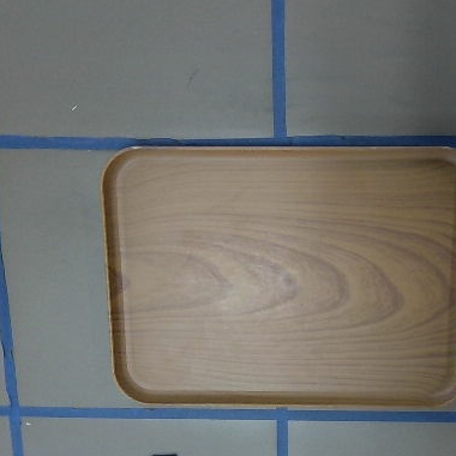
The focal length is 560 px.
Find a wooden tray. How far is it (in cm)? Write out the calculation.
Position in the image: (294, 276)
Opposite edges: (291, 149), (291, 403)
Apparent size = 403 - 149 = 254 px
True size ≈ 22.3 cm
Depth = focal length * true size / apparent size = 560 * 22.3 / 254 = 49.2 cm
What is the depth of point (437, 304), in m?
0.475
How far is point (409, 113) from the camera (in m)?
0.448
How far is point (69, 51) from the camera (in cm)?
44.4
